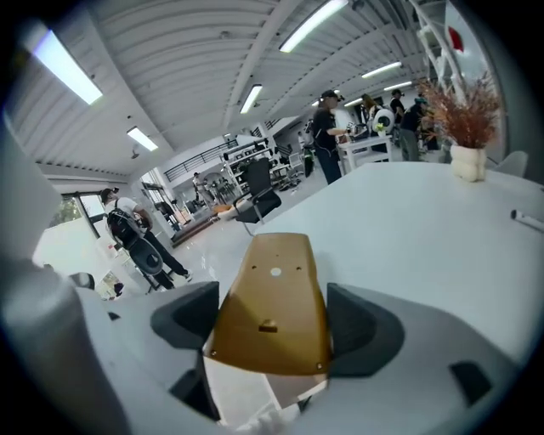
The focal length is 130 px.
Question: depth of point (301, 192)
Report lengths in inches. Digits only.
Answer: 117.4

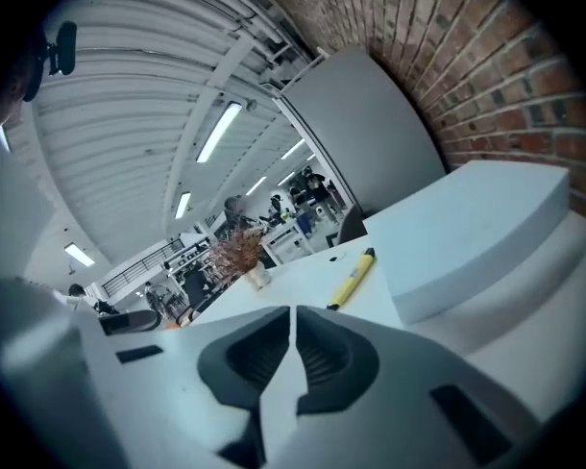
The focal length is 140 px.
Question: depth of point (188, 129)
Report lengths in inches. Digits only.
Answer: 64.2

